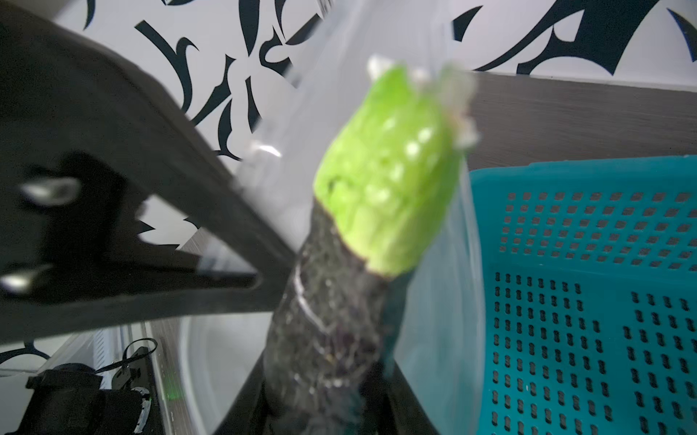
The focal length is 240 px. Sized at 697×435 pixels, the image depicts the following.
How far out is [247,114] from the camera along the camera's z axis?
58.2 centimetres

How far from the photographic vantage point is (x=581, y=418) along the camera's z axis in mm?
191

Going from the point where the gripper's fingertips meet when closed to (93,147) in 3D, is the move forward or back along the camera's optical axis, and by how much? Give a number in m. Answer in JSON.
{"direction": "back", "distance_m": 0.044}

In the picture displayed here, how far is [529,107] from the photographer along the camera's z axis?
0.352m

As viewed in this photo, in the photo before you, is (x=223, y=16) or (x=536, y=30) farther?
(x=223, y=16)

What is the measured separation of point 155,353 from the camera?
419 mm

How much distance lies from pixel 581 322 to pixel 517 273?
5.8cm

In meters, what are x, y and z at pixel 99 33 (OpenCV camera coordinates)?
(-0.378, -0.279, 0.391)

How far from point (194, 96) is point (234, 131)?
10.2 cm

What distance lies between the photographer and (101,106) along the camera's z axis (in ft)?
0.169

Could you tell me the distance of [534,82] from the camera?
370 mm

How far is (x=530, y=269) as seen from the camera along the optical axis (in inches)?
9.92

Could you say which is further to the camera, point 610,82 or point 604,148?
point 610,82

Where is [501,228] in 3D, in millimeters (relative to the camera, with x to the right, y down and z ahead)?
(161, 8, 235)

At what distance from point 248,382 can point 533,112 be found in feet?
1.484

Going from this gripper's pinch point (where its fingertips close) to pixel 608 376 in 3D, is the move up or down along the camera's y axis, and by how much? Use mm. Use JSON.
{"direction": "down", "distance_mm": 67}

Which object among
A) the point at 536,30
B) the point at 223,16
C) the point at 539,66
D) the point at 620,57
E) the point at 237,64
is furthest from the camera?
the point at 237,64

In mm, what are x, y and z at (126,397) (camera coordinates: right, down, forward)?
(-301, 241, 351)

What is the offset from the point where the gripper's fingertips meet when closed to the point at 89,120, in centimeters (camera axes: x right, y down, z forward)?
(-5.2, -7.0, -4.5)

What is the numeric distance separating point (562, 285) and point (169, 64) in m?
0.666

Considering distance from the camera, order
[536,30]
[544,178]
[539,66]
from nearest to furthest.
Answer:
[544,178]
[536,30]
[539,66]

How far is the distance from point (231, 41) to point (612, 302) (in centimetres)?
68.1

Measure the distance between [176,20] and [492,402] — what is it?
68.5 centimetres

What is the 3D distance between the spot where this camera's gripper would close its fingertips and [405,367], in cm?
9.1

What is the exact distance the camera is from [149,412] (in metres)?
0.359

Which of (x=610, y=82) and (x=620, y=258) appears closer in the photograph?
(x=620, y=258)

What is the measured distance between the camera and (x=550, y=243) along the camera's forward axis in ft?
0.747
